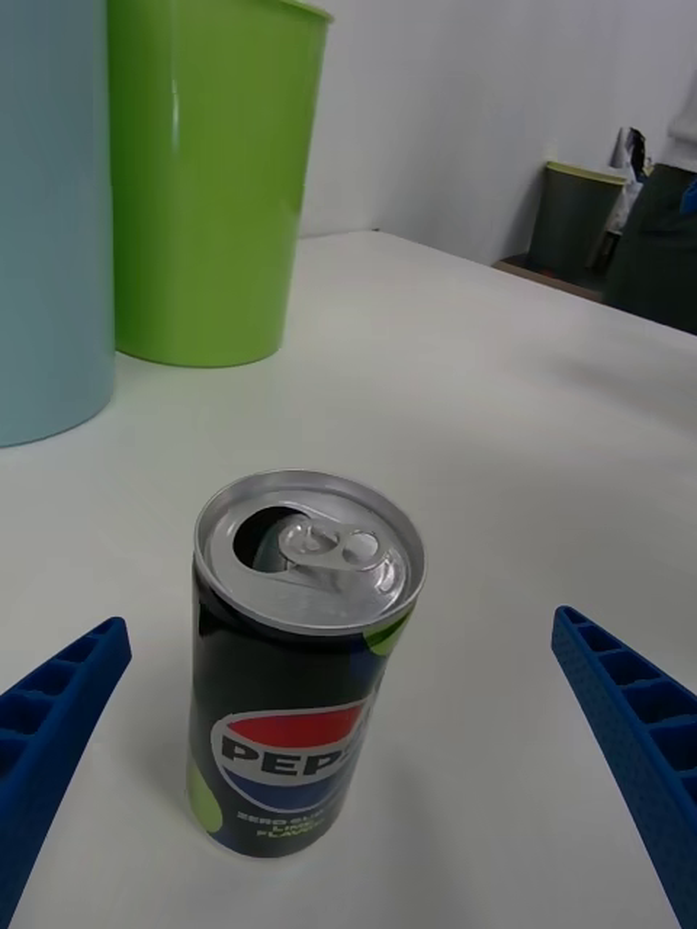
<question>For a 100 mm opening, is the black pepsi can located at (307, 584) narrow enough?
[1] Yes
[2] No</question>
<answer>1</answer>
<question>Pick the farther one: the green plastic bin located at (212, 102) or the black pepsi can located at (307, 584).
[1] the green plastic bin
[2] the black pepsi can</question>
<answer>1</answer>
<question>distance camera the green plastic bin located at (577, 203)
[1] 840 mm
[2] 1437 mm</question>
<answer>2</answer>
